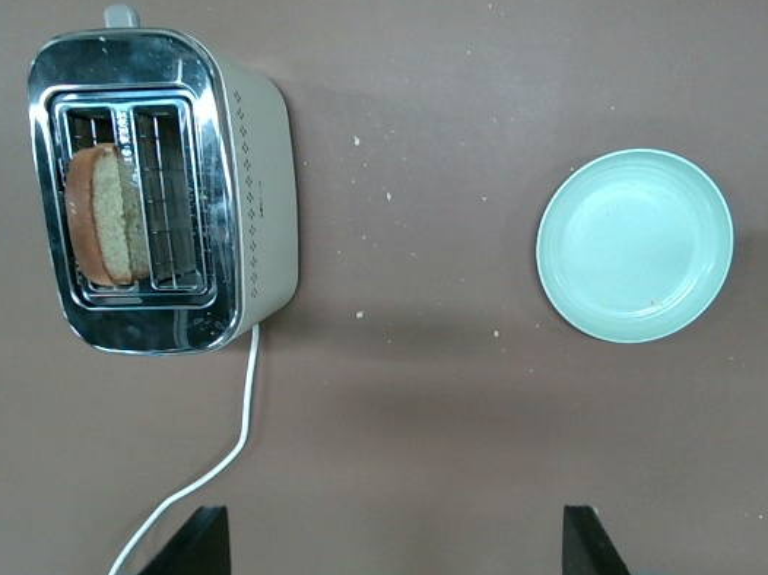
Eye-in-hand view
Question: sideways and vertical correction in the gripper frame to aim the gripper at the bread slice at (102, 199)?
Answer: 22.7 cm to the left, 11.6 cm up.

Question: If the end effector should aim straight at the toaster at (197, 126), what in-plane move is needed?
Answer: 16.5 cm to the left, 17.1 cm up.

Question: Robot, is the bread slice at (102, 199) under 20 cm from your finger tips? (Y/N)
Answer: N.

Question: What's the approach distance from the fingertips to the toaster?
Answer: Approx. 26.8 cm.

